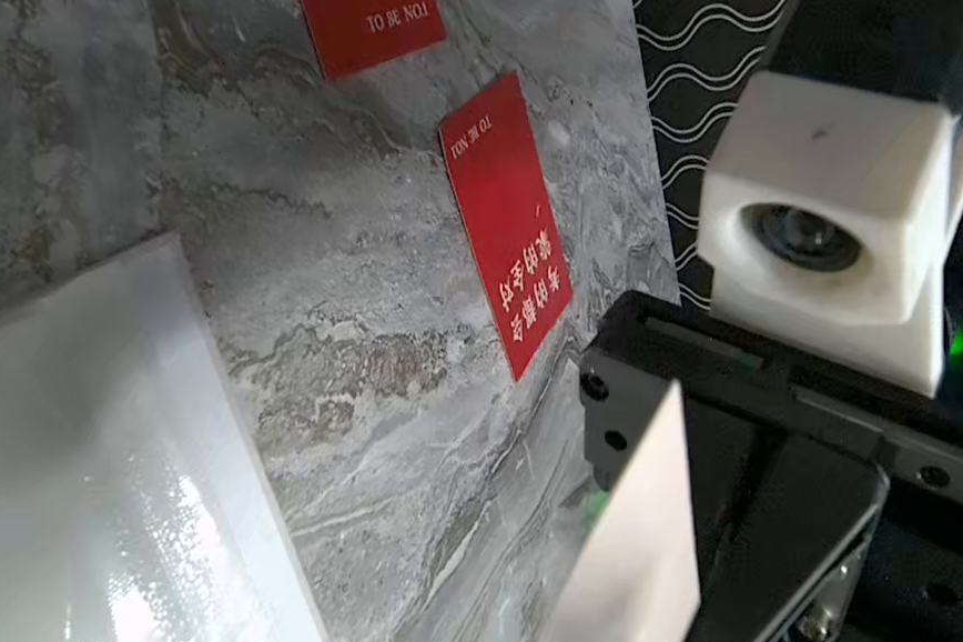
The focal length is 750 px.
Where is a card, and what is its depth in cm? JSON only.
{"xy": [489, 146], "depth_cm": 40.7}
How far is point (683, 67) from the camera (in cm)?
68.9
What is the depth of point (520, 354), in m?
0.428
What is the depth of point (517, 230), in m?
0.431
